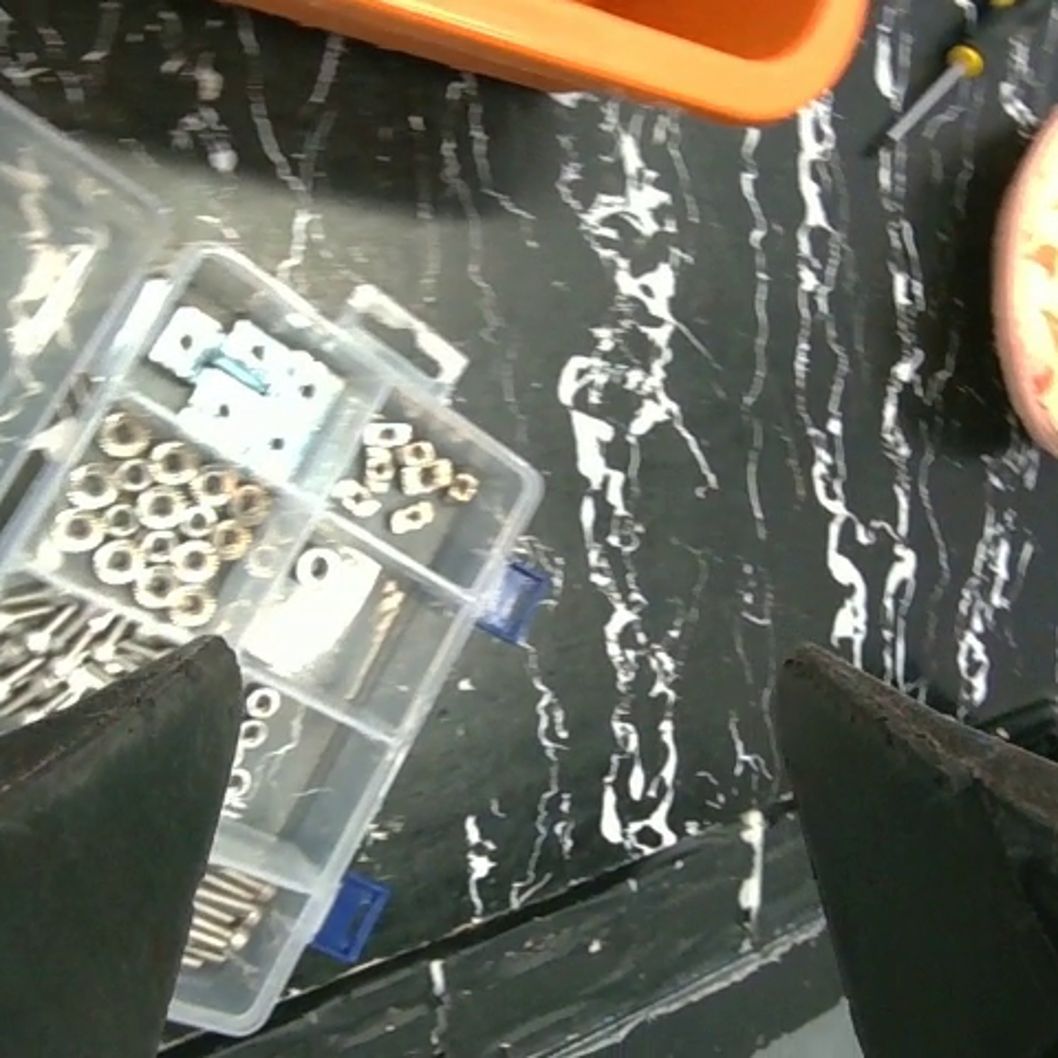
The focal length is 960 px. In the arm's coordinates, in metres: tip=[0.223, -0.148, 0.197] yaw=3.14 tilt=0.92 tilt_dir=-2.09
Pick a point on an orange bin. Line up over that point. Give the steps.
Orange bin: pixel (735, 60)
Where the gripper would land: (204, 542)
Error right in the picture: about 0.116 m
Error up in the picture: about 0.133 m
Picture right, in the arm's axes = (cos(yaw), sin(yaw)) = (cos(3.14), sin(3.14)) = (-1.000, 0.002)
Picture up, in the arm's axes = (-sin(yaw), cos(yaw)) = (-0.002, -1.000)
Move = error right * picture right + error up * picture up = 0.116 * (-1.000, 0.002) + 0.133 * (-0.002, -1.000) = (-0.116, -0.133) m
Goal = tip + move = (0.223, -0.148) + (-0.116, -0.133) = (0.107, -0.281) m
Distance to move = sqrt((-0.116)^2 + (-0.133)^2) = 0.176 m
Already lined up (within 0.02 m)? 0.176 >= 0.02, so no
